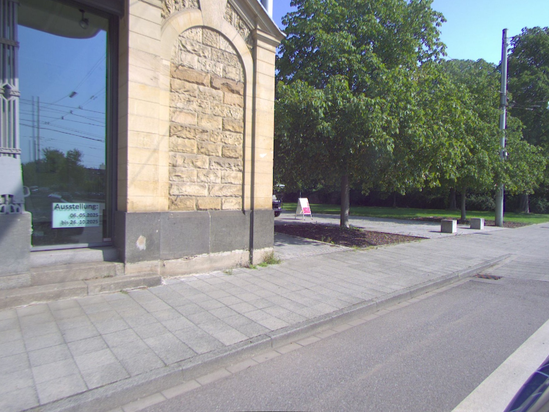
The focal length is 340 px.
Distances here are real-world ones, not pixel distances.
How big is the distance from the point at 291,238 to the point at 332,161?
8.50ft

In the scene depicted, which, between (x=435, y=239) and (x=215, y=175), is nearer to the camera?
(x=215, y=175)

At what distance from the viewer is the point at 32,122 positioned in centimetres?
815

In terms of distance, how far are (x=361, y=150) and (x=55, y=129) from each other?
893 cm

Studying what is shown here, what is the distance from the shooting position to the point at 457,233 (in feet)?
42.4

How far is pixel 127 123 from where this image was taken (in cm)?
509

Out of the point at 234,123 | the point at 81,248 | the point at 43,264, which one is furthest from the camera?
the point at 234,123

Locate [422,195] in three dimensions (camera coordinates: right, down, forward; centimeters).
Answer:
(1701, -112, 3935)

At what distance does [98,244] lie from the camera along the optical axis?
5.30 m

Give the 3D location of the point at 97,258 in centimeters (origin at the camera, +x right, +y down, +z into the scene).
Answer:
(-262, 75, 504)

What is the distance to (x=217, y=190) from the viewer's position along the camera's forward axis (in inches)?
243

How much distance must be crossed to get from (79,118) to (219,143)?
477 cm

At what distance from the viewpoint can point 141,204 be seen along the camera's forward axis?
5196 mm

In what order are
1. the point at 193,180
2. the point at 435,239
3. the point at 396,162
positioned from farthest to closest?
the point at 435,239, the point at 396,162, the point at 193,180

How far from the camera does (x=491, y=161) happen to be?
1733cm

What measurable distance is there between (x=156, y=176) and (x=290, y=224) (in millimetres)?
9344

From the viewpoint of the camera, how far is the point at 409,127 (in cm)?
1005

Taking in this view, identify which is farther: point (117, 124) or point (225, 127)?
point (225, 127)

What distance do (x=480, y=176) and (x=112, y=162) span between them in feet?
60.0

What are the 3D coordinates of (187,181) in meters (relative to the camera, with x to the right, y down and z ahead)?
(-1.49, -0.41, 5.81)

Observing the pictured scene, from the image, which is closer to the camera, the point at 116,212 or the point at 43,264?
the point at 43,264

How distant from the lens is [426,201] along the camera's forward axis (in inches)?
1511

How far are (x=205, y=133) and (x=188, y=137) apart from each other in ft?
1.12
